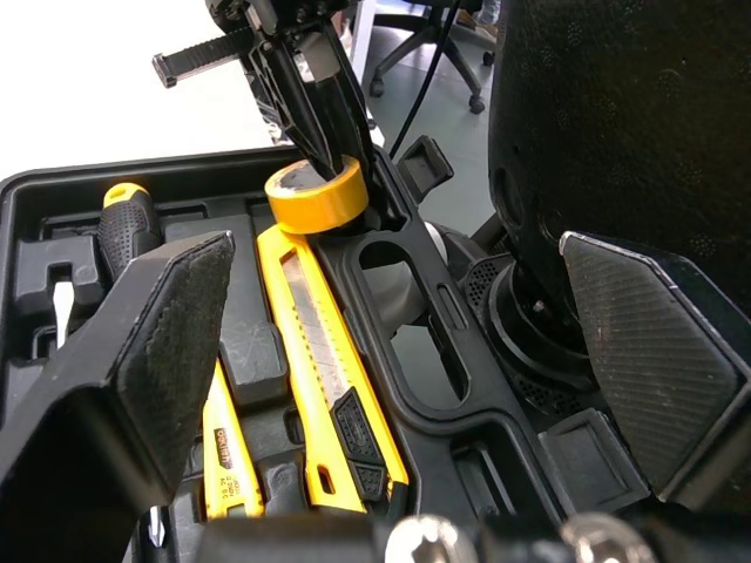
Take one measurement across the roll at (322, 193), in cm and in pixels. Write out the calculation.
Physical size ≈ 4.5 cm
Opposite edges: (271, 207), (364, 182)
Size in the image = sqrt((364 - 271)^2 + (207 - 182)^2) = 96 px
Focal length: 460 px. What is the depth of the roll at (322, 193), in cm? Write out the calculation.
Depth = focal length * physical size / size in the image = 460 * 4.5 / 96 = 21.6 cm
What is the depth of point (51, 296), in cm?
18.5
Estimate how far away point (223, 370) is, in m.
0.185
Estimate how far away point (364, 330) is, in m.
0.200
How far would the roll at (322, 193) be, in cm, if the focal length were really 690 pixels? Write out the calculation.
Depth = focal length * physical size / size in the image = 690 * 4.5 / 96 = 32.3 cm
